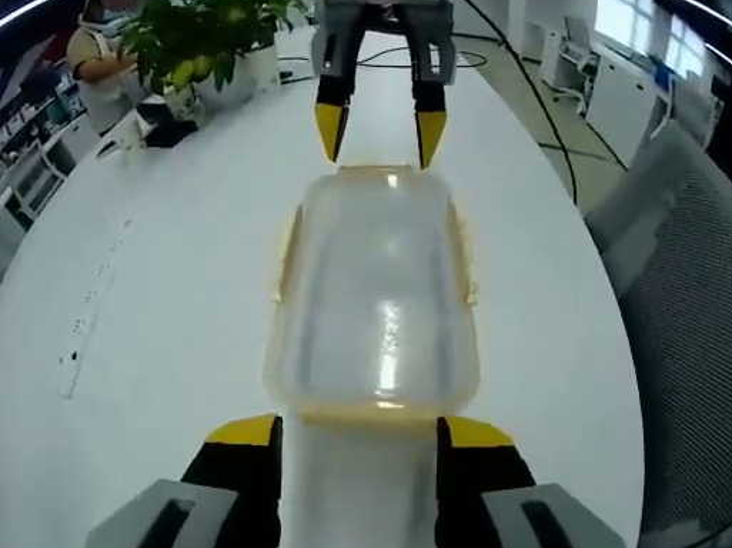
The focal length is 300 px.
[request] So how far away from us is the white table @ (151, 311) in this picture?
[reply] 24.8 centimeters, roughly.
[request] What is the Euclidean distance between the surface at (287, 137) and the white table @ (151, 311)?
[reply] approx 30.6 centimeters
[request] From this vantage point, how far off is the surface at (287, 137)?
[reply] 40.9 centimeters from the camera.
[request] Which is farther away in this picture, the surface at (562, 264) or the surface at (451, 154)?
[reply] The surface at (451, 154).
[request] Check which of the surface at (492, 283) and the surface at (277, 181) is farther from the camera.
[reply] It would be the surface at (277, 181).
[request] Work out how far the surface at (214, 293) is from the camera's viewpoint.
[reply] About 25.6 centimeters.
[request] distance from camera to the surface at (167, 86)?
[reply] I'd estimate 45.8 centimeters.
